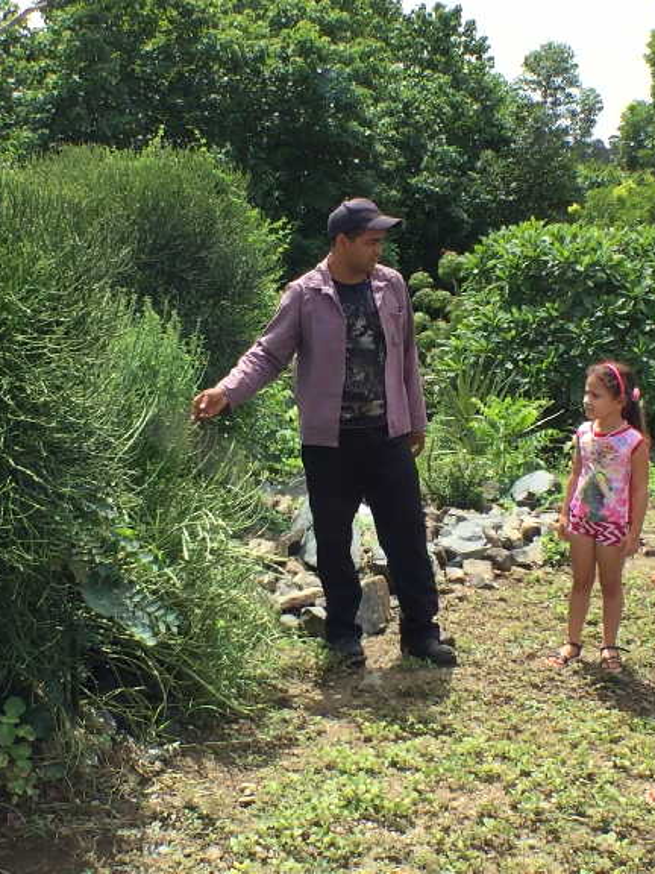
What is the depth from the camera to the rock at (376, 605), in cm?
505.9
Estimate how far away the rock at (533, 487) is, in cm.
710.9
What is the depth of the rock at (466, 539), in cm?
604.7
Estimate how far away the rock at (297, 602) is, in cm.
505.9
